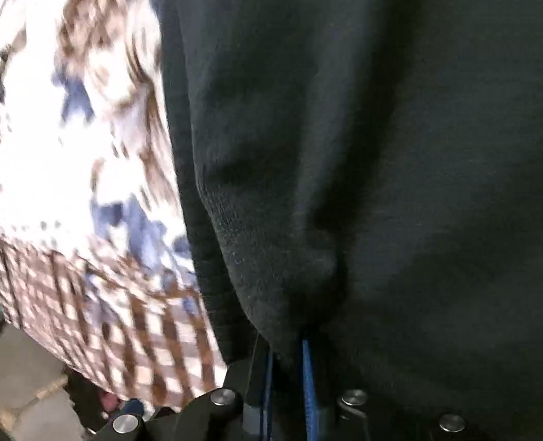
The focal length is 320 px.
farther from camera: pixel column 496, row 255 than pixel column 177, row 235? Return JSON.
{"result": false}
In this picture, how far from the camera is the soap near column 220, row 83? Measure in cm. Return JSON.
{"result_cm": null}
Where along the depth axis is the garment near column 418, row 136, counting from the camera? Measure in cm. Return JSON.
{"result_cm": 12.3}
